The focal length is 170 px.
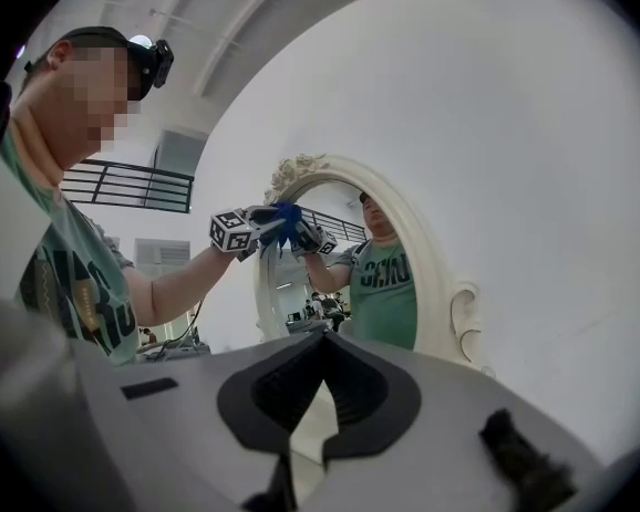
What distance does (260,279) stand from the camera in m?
0.546

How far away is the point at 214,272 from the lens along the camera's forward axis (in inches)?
14.32

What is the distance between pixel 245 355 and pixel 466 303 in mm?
265

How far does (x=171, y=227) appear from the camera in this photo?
78.92 inches

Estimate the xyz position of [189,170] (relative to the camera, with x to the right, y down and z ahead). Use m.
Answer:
(-2.457, -1.580, 2.470)

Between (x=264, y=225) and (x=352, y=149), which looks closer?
(x=352, y=149)

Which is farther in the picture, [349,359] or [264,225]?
[264,225]

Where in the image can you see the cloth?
(288, 215)

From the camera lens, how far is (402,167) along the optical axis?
245 millimetres

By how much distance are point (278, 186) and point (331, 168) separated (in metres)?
0.185

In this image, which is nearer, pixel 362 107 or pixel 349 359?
pixel 349 359

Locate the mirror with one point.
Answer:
(353, 265)

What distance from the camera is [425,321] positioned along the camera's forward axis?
0.219m

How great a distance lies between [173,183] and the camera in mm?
2256

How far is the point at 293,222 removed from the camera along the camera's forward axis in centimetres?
48.6

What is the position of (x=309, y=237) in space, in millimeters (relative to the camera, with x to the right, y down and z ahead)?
(-31, -55, 489)

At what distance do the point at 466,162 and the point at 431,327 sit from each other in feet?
0.839

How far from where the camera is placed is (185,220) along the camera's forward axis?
2158 mm

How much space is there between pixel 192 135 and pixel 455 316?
4.689 m
